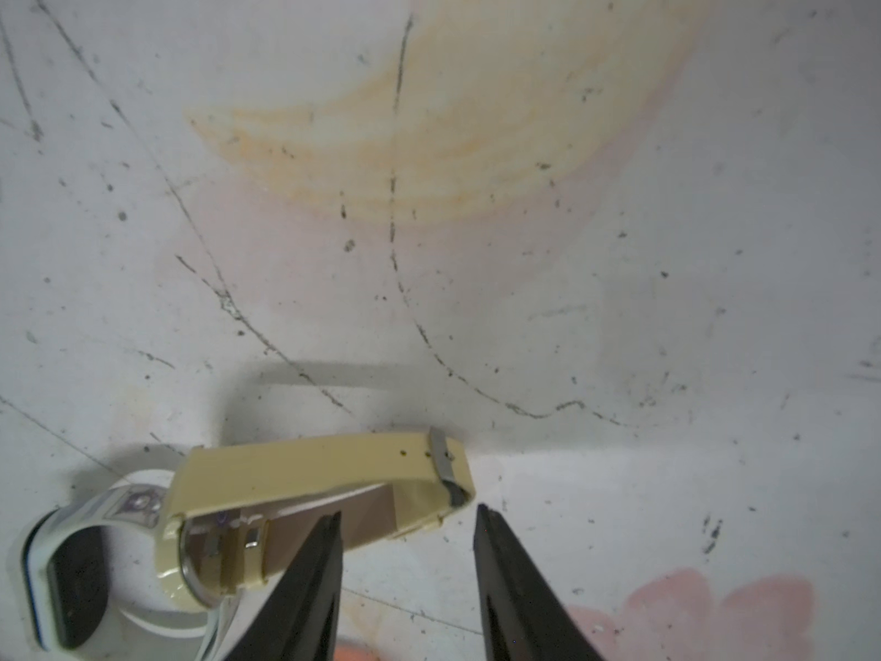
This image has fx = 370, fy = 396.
In the camera's picture, would you move the gripper up or down to point at the cream watch seen at column 317, row 475? Answer in JSON. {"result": "up"}
I need to line up with the cream watch seen at column 317, row 475. How far sideways, in cm? Answer in JSON. Count left as positive. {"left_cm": 2}
